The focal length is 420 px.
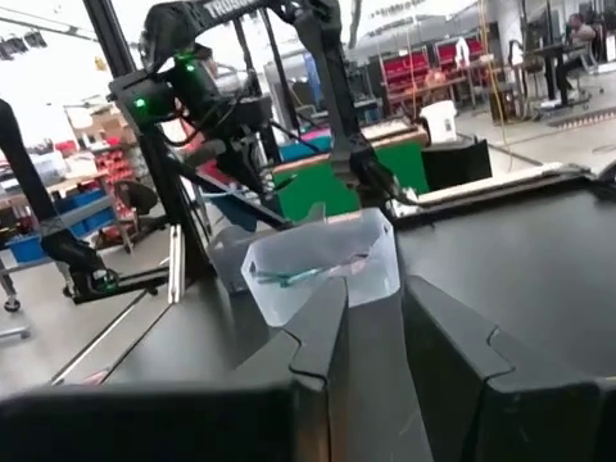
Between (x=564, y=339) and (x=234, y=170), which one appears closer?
(x=564, y=339)

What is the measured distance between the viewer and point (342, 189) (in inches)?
79.62

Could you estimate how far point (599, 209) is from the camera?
58.1cm

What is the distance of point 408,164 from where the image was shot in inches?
77.51

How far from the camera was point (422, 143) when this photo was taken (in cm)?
195.3

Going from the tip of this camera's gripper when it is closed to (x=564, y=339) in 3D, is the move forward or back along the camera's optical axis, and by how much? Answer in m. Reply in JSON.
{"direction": "forward", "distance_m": 0.245}

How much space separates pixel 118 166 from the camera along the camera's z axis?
4579 mm

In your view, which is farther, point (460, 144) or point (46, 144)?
point (46, 144)

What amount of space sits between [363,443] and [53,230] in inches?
29.50

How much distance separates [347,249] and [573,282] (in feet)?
1.008

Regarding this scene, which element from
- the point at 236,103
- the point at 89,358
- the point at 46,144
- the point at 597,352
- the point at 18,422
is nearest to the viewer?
the point at 18,422

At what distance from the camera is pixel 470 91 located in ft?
16.210

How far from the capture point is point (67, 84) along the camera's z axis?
4.580 metres

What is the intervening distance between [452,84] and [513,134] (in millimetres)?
1006

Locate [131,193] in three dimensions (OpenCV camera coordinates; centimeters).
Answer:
(-134.6, -29.2, 329.7)

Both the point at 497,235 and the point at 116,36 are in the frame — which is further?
the point at 116,36

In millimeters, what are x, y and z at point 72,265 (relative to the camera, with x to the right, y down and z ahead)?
(-458, 66, 846)

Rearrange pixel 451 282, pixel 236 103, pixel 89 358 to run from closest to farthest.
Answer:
pixel 451 282
pixel 236 103
pixel 89 358

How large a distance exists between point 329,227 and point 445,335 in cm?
55.4

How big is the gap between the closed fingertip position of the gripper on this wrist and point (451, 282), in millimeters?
436

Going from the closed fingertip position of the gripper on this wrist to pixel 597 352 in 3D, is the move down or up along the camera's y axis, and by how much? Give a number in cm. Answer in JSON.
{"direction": "down", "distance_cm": 8.2}

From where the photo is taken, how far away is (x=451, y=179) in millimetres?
2957

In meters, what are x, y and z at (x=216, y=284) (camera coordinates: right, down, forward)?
(-0.162, 0.095, 0.757)

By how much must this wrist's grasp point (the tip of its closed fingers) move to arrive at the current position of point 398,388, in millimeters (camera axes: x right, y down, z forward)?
(61, 118, 250)

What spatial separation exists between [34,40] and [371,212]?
5.092m

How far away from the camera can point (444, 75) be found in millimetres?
4834

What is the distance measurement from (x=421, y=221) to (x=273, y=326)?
35.4cm
